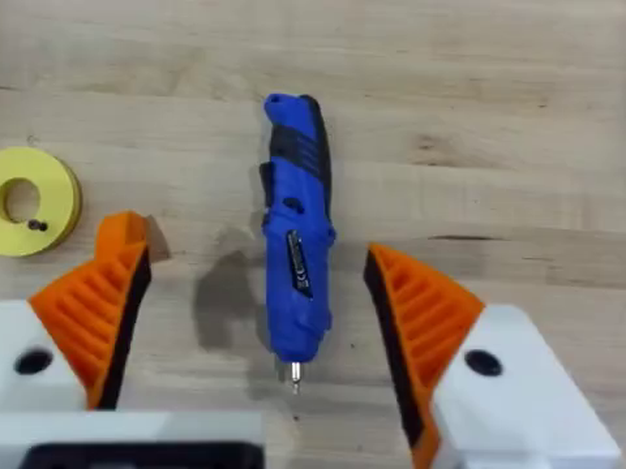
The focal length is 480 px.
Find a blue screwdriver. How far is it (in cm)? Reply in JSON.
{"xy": [296, 176], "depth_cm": 35.9}
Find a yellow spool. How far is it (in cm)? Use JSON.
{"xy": [7, 236], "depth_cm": 37.8}
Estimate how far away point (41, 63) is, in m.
0.409
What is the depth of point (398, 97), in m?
0.404
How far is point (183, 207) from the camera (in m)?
0.395
